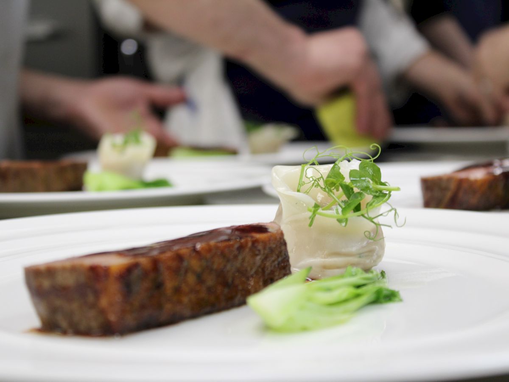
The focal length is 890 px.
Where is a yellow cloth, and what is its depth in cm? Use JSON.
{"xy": [341, 122], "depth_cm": 94.1}
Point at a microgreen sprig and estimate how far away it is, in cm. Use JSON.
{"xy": [348, 189], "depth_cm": 29.9}
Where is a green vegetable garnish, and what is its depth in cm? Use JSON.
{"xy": [319, 298], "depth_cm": 25.8}
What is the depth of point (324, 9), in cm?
107.8
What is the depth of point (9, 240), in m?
0.31
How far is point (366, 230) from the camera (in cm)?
31.7
